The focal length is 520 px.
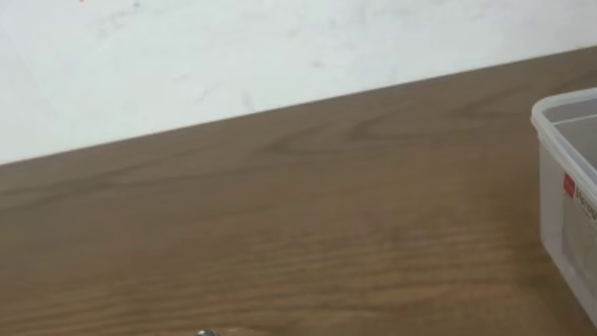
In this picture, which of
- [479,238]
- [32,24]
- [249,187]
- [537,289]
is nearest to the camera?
[537,289]

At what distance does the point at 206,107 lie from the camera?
63.2 centimetres

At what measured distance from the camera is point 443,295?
324 mm

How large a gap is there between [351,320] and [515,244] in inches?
5.06

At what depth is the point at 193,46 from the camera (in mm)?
596

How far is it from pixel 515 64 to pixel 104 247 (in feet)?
1.624

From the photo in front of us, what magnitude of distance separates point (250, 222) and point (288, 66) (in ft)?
0.783

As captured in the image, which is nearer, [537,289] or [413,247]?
[537,289]

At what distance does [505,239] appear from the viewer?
35.7 centimetres

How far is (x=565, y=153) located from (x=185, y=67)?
1.470 feet

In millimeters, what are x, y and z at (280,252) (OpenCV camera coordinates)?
(-13, 65, 395)

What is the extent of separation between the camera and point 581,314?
29.0 cm

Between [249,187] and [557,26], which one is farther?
[557,26]

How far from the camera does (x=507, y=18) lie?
594 millimetres

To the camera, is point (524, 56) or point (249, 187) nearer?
point (249, 187)

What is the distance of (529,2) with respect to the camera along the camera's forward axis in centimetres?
58.6

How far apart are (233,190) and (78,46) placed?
0.263 metres

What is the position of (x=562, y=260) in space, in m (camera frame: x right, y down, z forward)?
(0.162, 0.057, 0.309)

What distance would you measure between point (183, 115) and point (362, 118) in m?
0.219

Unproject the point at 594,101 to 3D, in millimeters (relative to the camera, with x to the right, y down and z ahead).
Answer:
(176, -39, 306)

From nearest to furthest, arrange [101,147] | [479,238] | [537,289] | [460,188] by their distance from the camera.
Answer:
[537,289]
[479,238]
[460,188]
[101,147]

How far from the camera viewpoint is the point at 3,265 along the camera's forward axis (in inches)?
17.85

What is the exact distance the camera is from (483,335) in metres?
0.292
